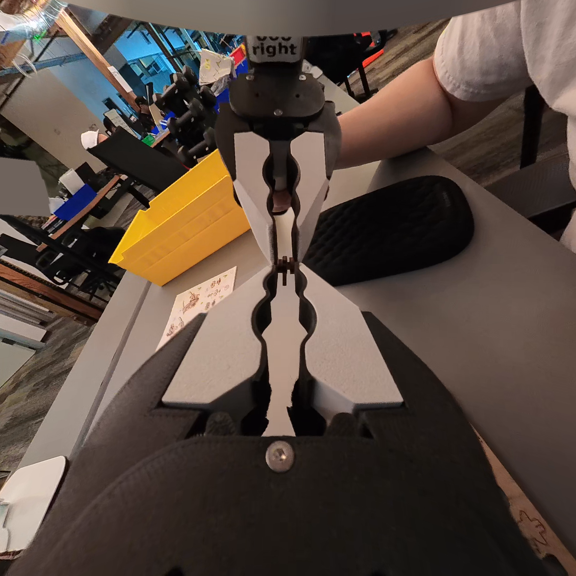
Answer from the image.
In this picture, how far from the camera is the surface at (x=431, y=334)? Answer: About 0.192 metres.
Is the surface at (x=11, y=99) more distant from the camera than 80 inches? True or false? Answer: True.
